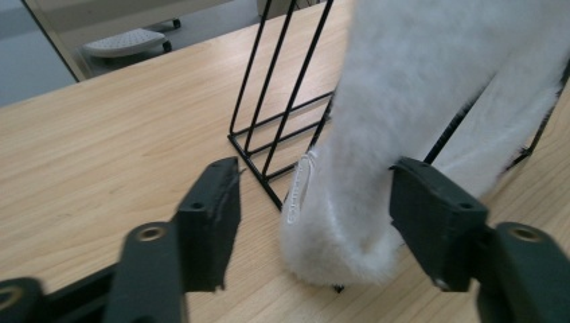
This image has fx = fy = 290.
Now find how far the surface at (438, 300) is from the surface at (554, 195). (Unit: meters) about 0.122 m
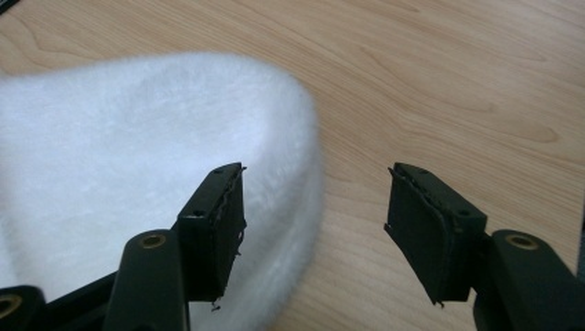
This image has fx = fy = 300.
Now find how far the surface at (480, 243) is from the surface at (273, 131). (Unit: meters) about 0.120 m
